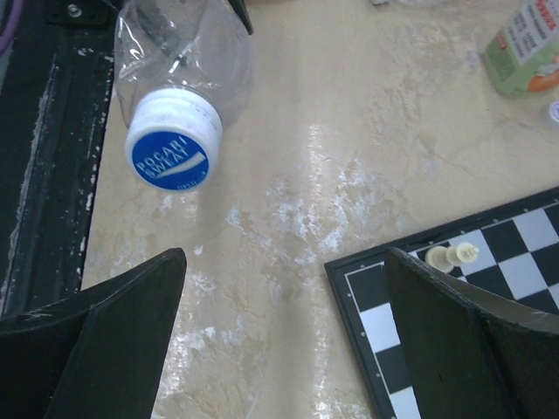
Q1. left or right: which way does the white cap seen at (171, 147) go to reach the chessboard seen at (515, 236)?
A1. right

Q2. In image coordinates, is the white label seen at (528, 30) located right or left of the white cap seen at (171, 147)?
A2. right

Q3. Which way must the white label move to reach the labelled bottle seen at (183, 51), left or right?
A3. left

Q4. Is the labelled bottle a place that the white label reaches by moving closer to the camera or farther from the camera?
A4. closer

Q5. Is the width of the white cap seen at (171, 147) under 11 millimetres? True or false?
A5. false

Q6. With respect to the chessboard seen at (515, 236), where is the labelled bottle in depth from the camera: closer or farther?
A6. closer

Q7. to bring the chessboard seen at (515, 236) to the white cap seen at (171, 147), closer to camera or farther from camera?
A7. closer

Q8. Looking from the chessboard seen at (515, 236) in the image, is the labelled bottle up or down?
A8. up

